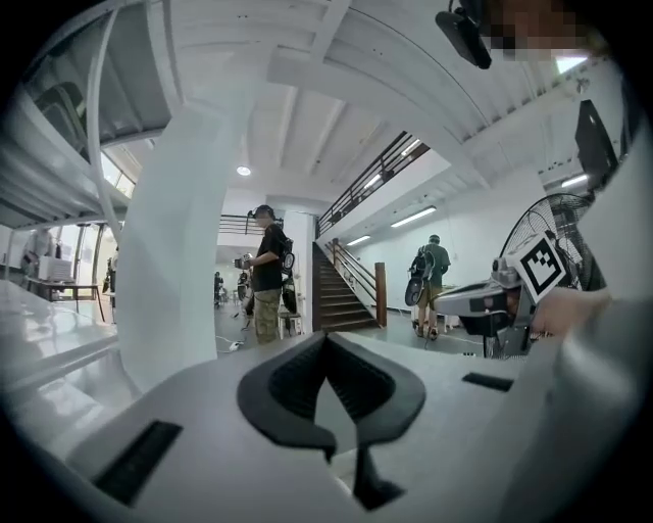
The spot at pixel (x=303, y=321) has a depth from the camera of 245.5 centimetres.
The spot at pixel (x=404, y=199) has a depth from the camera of 297.0 centimetres.
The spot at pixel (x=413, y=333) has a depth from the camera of 230.3 centimetres.
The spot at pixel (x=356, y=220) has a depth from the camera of 421.8 centimetres.
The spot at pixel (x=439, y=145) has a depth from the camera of 135.4 centimetres.
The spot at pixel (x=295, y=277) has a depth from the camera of 285.8 centimetres.
